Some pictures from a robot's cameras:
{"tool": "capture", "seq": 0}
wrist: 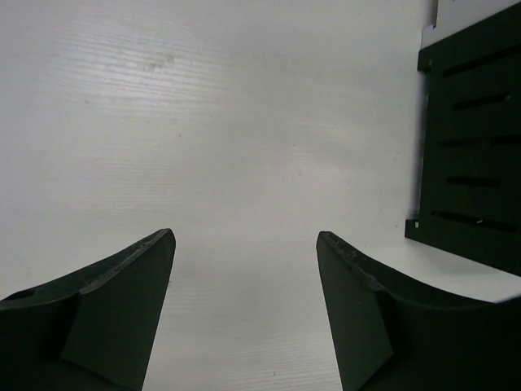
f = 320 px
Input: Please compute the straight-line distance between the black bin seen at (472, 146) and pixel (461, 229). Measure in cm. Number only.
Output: 6.6
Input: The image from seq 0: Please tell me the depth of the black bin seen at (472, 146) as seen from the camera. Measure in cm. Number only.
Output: 24.7
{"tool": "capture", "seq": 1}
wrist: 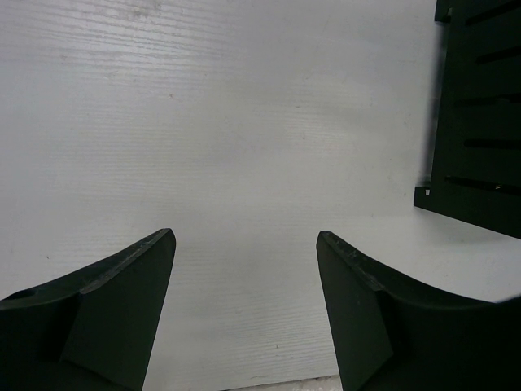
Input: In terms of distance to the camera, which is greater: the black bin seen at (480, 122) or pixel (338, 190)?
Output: pixel (338, 190)
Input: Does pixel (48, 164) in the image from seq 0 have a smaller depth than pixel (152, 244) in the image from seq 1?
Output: no
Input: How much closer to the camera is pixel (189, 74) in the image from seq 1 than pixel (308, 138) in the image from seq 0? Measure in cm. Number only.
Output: 5.3
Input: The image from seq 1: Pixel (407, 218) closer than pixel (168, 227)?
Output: no
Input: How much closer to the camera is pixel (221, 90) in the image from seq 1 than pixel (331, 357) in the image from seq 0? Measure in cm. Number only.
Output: 7.6
